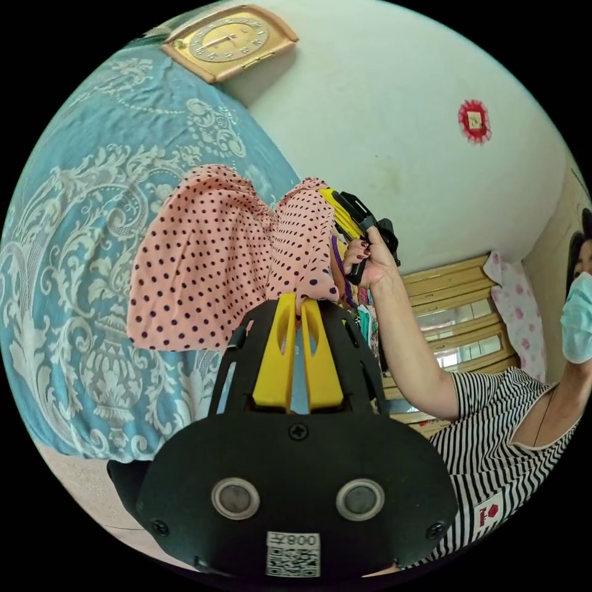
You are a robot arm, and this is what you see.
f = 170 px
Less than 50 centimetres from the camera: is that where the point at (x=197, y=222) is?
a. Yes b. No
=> a
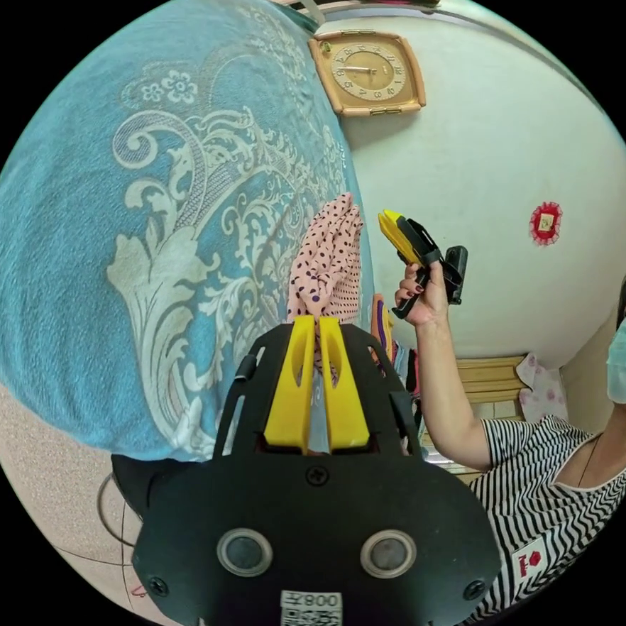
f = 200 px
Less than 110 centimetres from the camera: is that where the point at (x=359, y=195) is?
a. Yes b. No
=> a
